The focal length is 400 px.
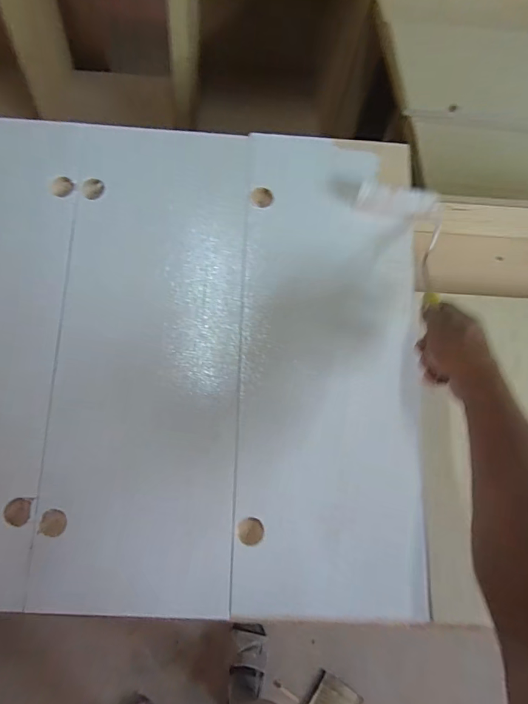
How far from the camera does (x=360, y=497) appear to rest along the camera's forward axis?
522 millimetres

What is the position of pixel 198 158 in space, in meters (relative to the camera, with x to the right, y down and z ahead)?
(-0.102, -0.286, 0.615)

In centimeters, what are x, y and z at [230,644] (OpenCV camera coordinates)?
(-10.2, 85.3, 111.6)

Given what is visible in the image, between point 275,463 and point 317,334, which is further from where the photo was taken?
point 317,334

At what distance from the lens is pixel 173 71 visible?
65.60 inches

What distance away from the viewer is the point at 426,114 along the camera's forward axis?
5.978 feet

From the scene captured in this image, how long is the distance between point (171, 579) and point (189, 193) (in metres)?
0.530

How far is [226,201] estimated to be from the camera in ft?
1.985

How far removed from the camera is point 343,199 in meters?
0.609

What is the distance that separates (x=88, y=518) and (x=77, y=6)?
97.16 inches

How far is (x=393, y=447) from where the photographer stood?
537mm

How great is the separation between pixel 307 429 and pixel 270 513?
0.119 m

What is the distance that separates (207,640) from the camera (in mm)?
1124

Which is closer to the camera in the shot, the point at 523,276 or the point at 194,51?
the point at 523,276

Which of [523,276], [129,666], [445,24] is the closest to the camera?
[523,276]

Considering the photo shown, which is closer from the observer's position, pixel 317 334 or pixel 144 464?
pixel 144 464

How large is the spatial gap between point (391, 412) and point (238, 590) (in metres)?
0.300

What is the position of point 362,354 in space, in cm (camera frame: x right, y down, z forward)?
(13.1, 0.7, 57.0)

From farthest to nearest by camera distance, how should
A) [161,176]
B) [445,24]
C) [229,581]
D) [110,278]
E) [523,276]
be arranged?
[445,24]
[523,276]
[161,176]
[110,278]
[229,581]

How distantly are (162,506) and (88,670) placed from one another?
3.185 feet

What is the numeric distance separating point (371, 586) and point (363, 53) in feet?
6.306

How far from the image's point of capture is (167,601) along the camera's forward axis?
0.471 meters

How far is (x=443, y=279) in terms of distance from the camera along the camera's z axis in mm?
870
